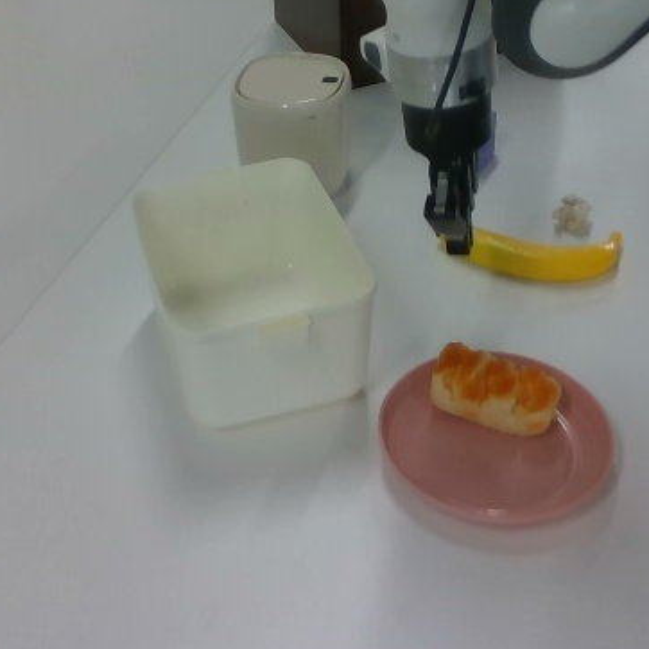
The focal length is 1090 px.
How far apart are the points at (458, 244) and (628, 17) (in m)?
0.31
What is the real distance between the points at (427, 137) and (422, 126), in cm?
1.1
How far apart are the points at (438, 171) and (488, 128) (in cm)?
5.4
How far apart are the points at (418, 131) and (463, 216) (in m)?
0.10
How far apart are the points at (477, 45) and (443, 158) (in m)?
0.11
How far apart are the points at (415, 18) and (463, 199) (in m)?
0.19
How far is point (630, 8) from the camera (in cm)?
72.7
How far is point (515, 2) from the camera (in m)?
0.74
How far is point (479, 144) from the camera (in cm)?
91.0
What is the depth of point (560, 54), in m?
0.74
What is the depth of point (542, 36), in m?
0.74
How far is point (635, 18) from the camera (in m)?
0.73
